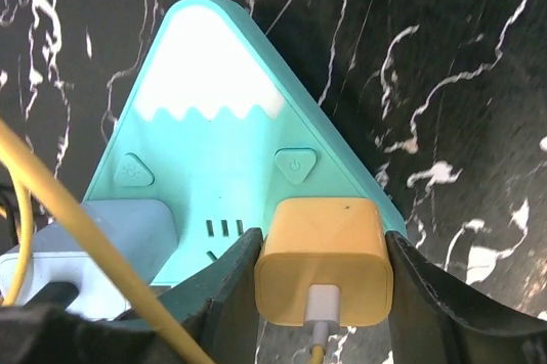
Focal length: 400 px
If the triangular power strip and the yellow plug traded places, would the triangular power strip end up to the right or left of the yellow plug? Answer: Right.
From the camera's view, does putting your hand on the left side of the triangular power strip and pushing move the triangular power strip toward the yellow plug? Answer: Yes.
